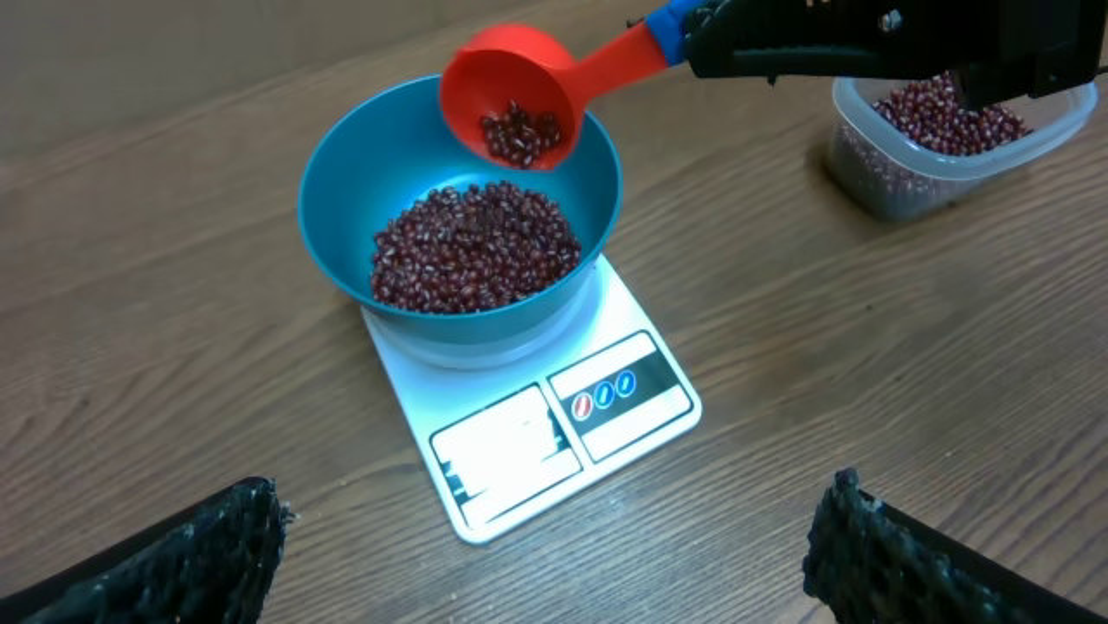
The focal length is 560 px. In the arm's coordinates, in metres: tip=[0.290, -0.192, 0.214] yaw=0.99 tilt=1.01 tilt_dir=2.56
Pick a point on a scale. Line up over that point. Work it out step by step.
Scale: pixel (570, 416)
Going straight down, the gripper lands at: (551, 611)
Error right in the picture ~ 0.010 m
Error up in the picture ~ 0.096 m
Picture right, in the arm's axes = (cos(yaw), sin(yaw)) = (cos(0.99), sin(0.99)) = (0.549, 0.836)
Picture up, in the arm's axes = (-sin(yaw), cos(yaw)) = (-0.836, 0.549)
Move = error right * picture right + error up * picture up = 0.010 * (0.549, 0.836) + 0.096 * (-0.836, 0.549) = (-0.075, 0.061) m
Goal = tip + move = (0.290, -0.192) + (-0.075, 0.061) = (0.215, -0.131) m
Distance to move = sqrt((-0.075)**2 + 0.061**2) = 0.097 m
Lined up already (within 0.02 m)? 0.097 >= 0.02, so no
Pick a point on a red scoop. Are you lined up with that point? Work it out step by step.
Red scoop: pixel (476, 70)
Going straight down, the gripper lands at: (551, 611)
Error right in the picture ~ -0.034 m
Error up in the picture ~ 0.193 m
Picture right, in the arm's axes = (cos(yaw), sin(yaw)) = (cos(0.99), sin(0.99)) = (0.549, 0.836)
Picture up, in the arm's axes = (-sin(yaw), cos(yaw)) = (-0.836, 0.549)
Move = error right * picture right + error up * picture up = -0.034 * (0.549, 0.836) + 0.193 * (-0.836, 0.549) = (-0.180, 0.078) m
Goal = tip + move = (0.290, -0.192) + (-0.180, 0.078) = (0.110, -0.114) m
Distance to move = sqrt((-0.180)**2 + 0.078**2) = 0.196 m
Lined up (within 0.02 m)? 0.196 >= 0.02, so no
